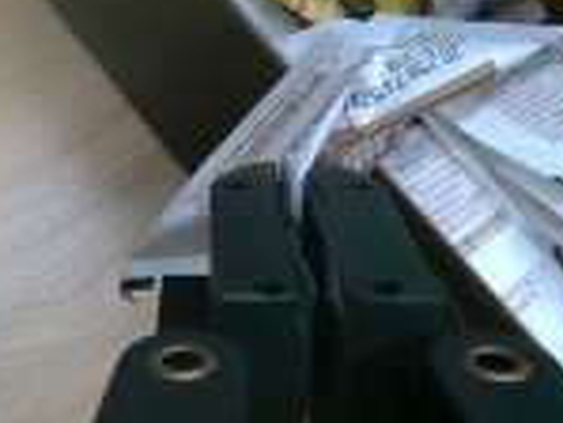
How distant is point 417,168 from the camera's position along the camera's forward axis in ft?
0.70

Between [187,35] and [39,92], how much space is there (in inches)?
2.14

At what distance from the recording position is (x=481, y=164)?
0.711 feet

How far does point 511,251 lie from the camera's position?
210 mm

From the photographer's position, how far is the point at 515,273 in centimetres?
20.7

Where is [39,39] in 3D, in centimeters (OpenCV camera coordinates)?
(-6.6, -4.7, 21.9)

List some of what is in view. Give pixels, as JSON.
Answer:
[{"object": "flat paper sachet", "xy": [296, 137]}]

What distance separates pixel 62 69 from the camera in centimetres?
21.7

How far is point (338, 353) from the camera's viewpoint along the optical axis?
7.9 centimetres

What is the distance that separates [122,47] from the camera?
20.5 centimetres

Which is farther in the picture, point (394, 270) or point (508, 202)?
point (508, 202)

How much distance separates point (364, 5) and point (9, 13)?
9.7cm

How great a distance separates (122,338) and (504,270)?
3.69 inches

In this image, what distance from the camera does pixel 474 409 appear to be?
0.219 feet

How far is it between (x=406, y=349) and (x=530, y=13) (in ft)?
0.56

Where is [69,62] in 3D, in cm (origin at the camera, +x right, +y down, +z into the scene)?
(-5.8, -4.1, 21.8)

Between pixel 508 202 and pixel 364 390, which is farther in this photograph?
pixel 508 202

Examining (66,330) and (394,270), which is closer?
(394,270)
